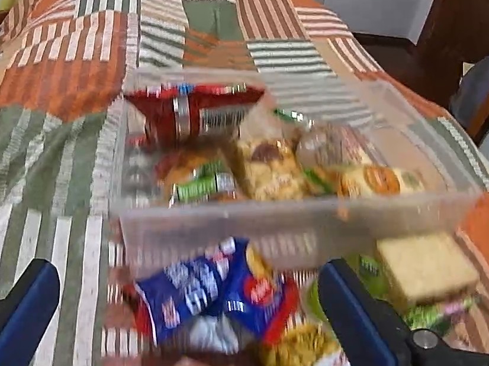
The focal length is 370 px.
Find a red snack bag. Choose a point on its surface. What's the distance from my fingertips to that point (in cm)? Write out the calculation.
Where the fingertips would meet: at (190, 260), depth ≈ 13.1 cm
Red snack bag: at (177, 112), depth ≈ 24.0 cm
Forward = object depth − fingertip depth = 24.0 − 13.1 = 10.9 cm
Right of the fingertips ≈ -0.8 cm
Down from the fingertips ≈ -7.0 cm
Total distance = √(forward² + right² + down²) = √(10.9² + (-0.8)² + (-7.0)²) = 13.0 cm
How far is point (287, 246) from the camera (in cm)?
21.7
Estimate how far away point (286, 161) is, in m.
0.27
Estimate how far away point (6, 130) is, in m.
0.30
